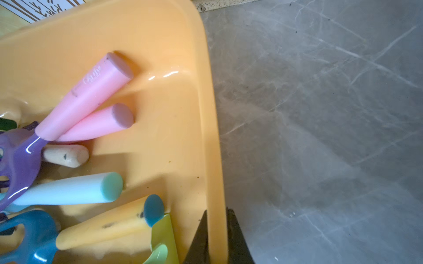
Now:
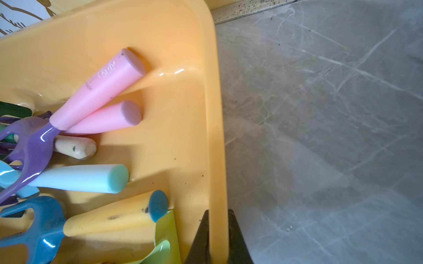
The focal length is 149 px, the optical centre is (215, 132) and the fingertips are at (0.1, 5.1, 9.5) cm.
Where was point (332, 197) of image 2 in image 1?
[337, 187]
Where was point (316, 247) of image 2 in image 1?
[317, 234]
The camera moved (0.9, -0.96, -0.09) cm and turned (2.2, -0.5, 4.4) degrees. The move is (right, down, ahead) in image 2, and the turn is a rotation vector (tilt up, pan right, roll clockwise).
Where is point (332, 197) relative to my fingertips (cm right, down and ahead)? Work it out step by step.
Same point in image 1: (337, 187)
Lens distortion: small
With the camera's turn undone = (337, 187) rotated by (-2.2, 0.5, -4.4) degrees = (345, 184)
Shift in x = 345 - 332 = 13 px
Pixels from centre = 345 - 215 = 130 px
Depth = (focal length · move right - pixels from centre · move ahead) / shift = (149 · 0.9 - 130 · (-0.09)) / 13 = (134.1 - (-11.7)) / 13 = 145.8 / 13 = 11.2 cm
Right of the camera ≈ 8.8 cm
Down from the camera ≈ 4.5 cm
From the fingertips = (right, down, depth) - fingertips = (8.8, 4.5, 11.2) - (0.1, 5.1, 9.5) = (8.7, -0.6, 1.7) cm
Would closing now pinch that exact spot? no
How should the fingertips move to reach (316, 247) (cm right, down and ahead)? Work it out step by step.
Same point in image 1: (317, 234)
Lens distortion: small
With the camera's turn undone = (317, 234) rotated by (-2.2, 0.5, -4.4) degrees = (330, 235)
Shift in x = 330 - 316 = 14 px
Pixels from centre = 330 - 215 = 115 px
Depth = (focal length · move right - pixels from centre · move ahead) / shift = (149 · 0.9 - 115 · (-0.09)) / 14 = (134.1 - (-10.35)) / 14 = 144.45 / 14 = 10.3 cm
Right of the camera ≈ 7.0 cm
Down from the camera ≈ 7.4 cm
From the fingertips = (right, down, depth) - fingertips = (7.0, 7.4, 10.3) - (0.1, 5.1, 9.5) = (6.9, 2.3, 0.8) cm
Would closing now pinch that exact spot? no
